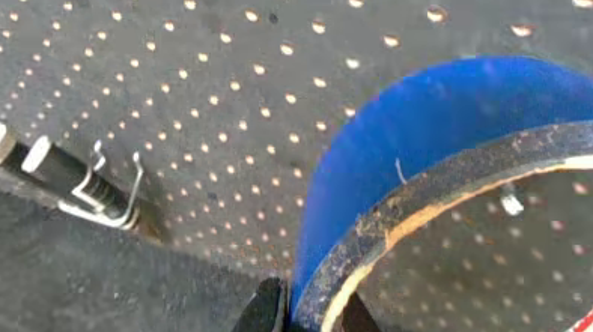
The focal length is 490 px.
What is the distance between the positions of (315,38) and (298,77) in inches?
0.87

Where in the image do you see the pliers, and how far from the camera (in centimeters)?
[51,167], 23.5 centimeters

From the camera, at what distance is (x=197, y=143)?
0.861 feet

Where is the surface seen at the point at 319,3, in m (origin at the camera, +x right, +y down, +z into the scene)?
(0.008, -0.057, 0.170)

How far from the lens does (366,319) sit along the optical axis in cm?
8.1

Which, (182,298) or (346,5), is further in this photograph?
(182,298)

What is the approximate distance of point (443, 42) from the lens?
166 millimetres

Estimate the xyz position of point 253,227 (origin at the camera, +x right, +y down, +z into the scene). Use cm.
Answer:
(-2.7, 3.8, 31.4)

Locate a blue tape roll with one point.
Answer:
(458,138)

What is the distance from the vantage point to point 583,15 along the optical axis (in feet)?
0.475

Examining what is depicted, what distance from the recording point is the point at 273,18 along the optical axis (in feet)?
0.590

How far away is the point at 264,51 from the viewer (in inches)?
7.60

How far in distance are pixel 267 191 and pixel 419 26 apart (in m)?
0.138

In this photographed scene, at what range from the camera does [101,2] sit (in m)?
0.207

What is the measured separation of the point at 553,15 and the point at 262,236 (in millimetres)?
218

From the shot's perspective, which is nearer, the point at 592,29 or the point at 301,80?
the point at 592,29

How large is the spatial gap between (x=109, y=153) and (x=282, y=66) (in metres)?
0.163

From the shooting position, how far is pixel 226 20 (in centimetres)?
18.8

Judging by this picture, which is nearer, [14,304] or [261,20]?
[261,20]
